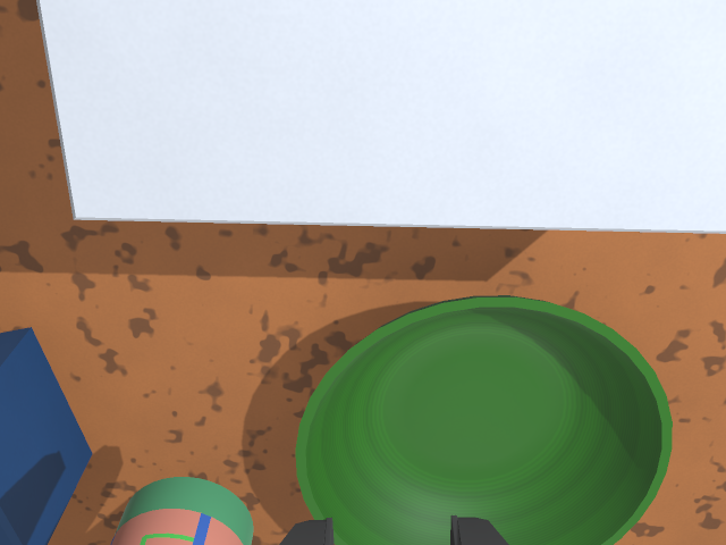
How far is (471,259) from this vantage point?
220mm

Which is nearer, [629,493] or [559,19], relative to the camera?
[559,19]

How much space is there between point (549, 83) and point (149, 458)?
0.196 meters

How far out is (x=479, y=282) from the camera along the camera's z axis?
223 mm

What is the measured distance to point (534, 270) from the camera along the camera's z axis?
0.726ft

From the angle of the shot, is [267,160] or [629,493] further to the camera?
[629,493]

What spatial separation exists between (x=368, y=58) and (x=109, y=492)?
205mm

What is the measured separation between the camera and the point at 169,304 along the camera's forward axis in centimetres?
22.7

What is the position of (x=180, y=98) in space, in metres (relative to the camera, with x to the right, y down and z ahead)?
(-0.028, -0.027, 0.114)

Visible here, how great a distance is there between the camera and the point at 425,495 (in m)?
0.251

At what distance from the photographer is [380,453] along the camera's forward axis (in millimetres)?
245

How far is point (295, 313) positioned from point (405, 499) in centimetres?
7.5

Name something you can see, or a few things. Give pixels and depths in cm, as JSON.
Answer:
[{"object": "bowl", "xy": [486, 428], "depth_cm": 24.3}]

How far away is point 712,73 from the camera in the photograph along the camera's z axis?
0.112m

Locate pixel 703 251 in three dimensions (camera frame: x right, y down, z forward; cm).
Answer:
(10.1, -0.6, 21.8)

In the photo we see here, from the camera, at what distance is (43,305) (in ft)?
0.748

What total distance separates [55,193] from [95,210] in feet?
0.326
